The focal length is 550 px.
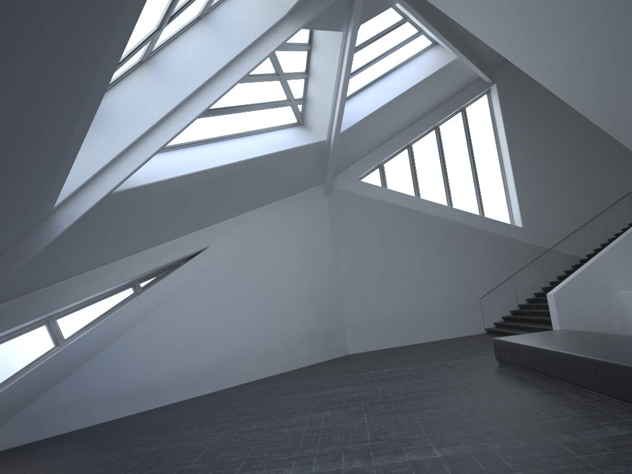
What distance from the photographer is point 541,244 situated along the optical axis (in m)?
21.1

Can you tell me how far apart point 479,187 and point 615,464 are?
17.8 metres

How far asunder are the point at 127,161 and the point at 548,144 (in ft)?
57.3

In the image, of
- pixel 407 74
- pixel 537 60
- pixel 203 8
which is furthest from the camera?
pixel 407 74

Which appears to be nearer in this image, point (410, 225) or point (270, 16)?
point (270, 16)

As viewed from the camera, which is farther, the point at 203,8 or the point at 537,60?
the point at 537,60

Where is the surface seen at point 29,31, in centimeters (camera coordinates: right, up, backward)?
(-151, 108, -288)

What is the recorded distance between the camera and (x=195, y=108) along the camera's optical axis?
11.0 m

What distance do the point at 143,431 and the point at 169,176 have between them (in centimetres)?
546

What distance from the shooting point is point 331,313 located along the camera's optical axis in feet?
60.0

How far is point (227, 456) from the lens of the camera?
673 cm

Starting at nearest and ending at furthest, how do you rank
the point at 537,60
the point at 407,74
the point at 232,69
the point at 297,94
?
the point at 232,69 < the point at 537,60 < the point at 297,94 < the point at 407,74

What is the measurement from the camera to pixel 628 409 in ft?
20.4

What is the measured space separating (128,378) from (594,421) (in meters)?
8.90

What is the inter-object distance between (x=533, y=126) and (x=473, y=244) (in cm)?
565

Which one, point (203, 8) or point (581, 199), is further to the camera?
point (581, 199)

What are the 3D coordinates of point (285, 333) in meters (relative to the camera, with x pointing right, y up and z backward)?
(-0.90, -2.84, -16.07)

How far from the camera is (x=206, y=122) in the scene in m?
13.8

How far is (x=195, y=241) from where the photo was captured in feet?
46.1

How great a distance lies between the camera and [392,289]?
63.7ft

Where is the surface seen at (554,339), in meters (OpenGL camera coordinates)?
(4.20, -1.80, -9.64)

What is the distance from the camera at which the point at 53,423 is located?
10.0 m

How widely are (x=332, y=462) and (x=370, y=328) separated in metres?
13.3
